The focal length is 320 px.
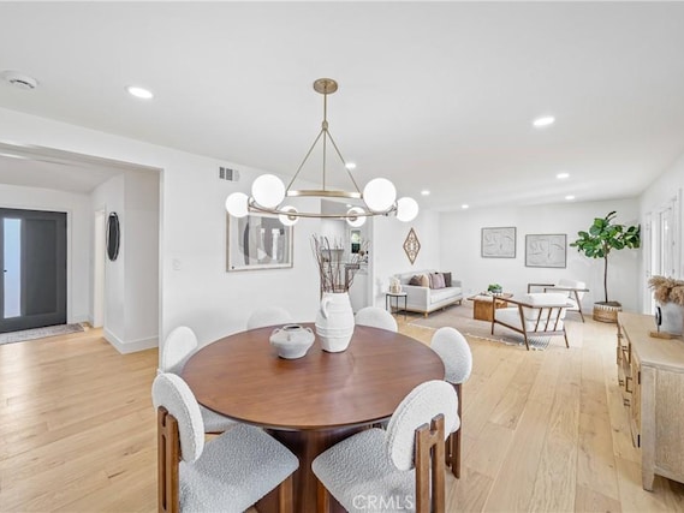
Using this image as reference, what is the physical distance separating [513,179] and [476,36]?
11.0 ft

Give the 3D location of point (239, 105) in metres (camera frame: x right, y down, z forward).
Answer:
(-0.69, -1.02, 2.11)

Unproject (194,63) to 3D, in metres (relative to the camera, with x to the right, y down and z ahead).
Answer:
(-0.77, -1.00, 1.62)

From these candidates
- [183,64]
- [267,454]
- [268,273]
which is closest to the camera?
[267,454]

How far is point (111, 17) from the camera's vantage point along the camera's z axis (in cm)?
129

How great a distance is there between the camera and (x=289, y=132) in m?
2.60

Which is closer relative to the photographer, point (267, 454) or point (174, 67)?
point (267, 454)

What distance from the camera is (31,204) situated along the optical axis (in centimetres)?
481

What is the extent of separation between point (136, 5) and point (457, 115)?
1.95 meters

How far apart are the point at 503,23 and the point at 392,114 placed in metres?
0.97

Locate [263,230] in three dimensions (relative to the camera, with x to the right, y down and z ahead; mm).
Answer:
(-960, -320, 3829)

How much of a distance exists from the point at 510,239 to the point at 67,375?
810 centimetres

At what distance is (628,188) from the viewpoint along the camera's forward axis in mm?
4984

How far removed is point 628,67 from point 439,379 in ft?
6.18

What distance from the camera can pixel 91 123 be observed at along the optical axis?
7.83 feet

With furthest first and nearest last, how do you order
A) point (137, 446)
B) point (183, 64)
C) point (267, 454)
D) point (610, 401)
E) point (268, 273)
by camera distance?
1. point (268, 273)
2. point (610, 401)
3. point (137, 446)
4. point (183, 64)
5. point (267, 454)

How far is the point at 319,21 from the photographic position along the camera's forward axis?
1323 millimetres

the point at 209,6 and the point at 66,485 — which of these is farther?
the point at 66,485

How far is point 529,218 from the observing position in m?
7.21

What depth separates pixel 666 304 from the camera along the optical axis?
7.25 feet

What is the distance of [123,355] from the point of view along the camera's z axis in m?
3.82

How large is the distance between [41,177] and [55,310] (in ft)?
7.34

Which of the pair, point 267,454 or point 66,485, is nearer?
point 267,454
